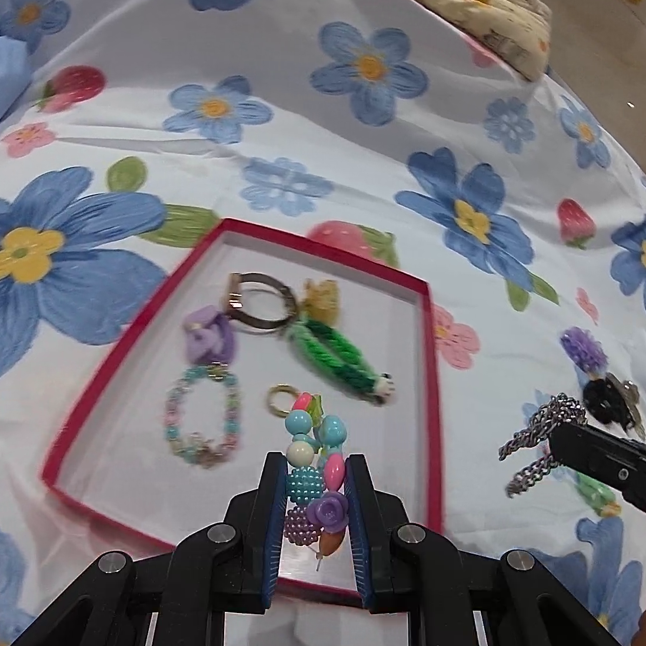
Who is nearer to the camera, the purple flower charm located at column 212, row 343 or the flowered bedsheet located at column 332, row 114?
The purple flower charm.
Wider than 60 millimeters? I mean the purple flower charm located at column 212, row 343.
No.
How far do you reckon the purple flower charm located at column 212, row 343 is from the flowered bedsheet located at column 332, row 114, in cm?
40.4 centimeters.
